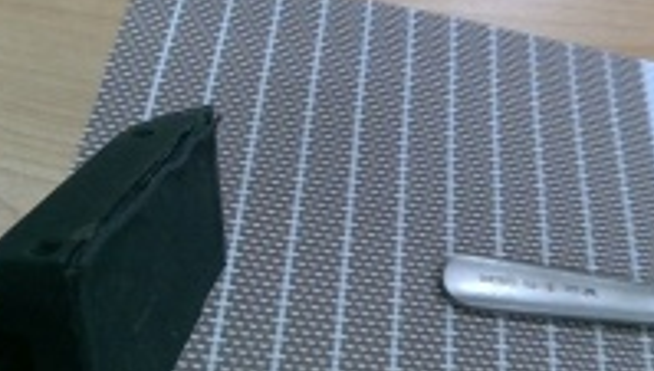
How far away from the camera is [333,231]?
175 mm

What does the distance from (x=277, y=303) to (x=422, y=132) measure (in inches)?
2.35

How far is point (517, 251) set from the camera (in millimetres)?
179

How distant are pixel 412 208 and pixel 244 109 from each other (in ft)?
0.163

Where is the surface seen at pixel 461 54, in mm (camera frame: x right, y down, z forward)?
(40, -39, 205)

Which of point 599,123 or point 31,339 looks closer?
point 31,339

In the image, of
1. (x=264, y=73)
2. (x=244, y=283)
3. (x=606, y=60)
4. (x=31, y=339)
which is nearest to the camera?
(x=31, y=339)

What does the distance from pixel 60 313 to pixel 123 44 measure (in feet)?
0.441

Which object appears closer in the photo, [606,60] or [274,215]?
[274,215]

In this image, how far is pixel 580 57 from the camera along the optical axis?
0.695 ft

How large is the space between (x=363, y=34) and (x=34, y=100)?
0.280 ft

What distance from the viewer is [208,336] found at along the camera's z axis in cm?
16.1

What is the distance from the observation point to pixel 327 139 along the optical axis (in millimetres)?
186

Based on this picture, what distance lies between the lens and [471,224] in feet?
0.593

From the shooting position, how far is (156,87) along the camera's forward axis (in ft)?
0.610

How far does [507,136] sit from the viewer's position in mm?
195

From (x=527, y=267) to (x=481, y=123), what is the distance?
0.044m

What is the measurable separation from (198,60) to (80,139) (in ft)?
0.116

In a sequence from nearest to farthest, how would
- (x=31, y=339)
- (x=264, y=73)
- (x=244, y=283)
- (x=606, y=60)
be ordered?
1. (x=31, y=339)
2. (x=244, y=283)
3. (x=264, y=73)
4. (x=606, y=60)

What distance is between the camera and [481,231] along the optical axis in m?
0.181

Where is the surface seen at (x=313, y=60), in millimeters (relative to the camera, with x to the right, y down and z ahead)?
(-3, -34, 197)

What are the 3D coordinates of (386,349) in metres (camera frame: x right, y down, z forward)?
(0.014, 0.036, 0.164)

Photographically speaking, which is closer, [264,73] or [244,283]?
[244,283]
